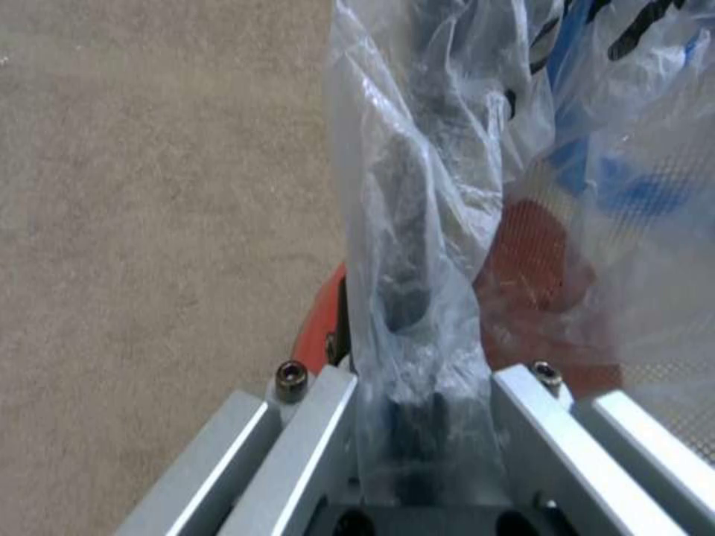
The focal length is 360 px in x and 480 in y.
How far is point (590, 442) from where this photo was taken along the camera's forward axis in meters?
0.069

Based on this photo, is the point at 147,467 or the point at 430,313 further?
the point at 147,467

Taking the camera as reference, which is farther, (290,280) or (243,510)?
(290,280)

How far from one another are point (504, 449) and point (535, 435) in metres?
0.014

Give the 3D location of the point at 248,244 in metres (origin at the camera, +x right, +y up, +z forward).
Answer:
(-0.135, 0.021, 0.455)

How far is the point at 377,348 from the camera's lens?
0.295 feet

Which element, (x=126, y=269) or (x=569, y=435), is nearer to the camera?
(x=569, y=435)

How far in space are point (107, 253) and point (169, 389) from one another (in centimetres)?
13.3

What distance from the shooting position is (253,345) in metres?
0.418

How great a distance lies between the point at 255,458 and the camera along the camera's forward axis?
78 mm

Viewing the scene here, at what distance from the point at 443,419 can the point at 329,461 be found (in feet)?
0.102

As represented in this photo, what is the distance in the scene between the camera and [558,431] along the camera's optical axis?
0.235ft

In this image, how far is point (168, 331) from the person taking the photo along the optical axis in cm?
39.3

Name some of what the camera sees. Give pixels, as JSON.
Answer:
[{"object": "clear liner bag", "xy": [417, 246]}]

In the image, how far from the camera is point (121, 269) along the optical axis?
395 millimetres

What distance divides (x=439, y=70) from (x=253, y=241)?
392 mm

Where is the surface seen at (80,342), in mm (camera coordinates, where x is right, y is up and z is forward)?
(-277, -57, 362)

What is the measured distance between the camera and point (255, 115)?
522 millimetres
